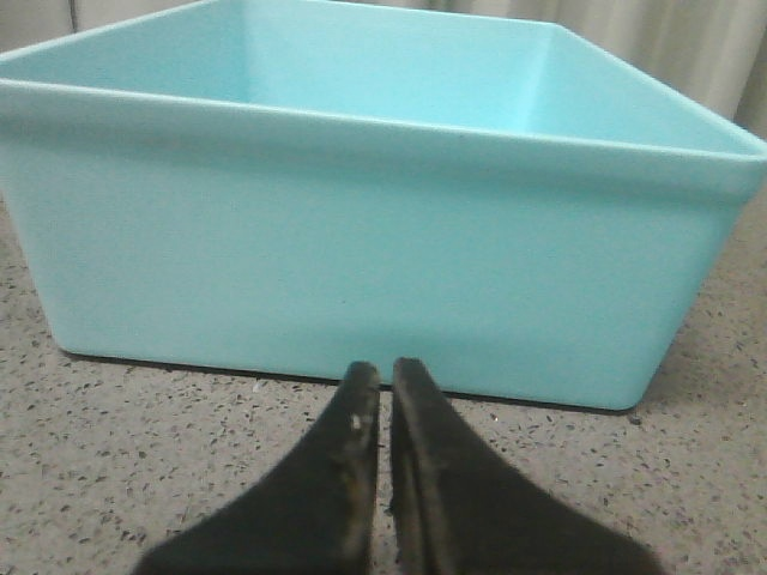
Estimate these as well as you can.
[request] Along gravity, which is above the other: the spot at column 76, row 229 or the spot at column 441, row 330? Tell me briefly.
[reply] It's the spot at column 76, row 229.
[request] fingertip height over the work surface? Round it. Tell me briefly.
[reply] I'd estimate 7 centimeters.
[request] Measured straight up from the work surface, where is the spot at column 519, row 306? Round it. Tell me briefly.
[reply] It's 5 centimeters up.
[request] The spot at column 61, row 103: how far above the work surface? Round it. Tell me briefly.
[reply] Its height is 10 centimeters.
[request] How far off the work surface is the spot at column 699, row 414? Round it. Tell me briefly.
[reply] It's 0 centimeters up.
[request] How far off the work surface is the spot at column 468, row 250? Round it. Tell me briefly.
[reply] Its height is 7 centimeters.
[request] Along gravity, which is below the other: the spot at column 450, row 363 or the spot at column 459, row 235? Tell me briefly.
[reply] It's the spot at column 450, row 363.
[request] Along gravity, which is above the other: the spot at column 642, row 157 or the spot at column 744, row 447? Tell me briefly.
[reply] The spot at column 642, row 157 is higher.
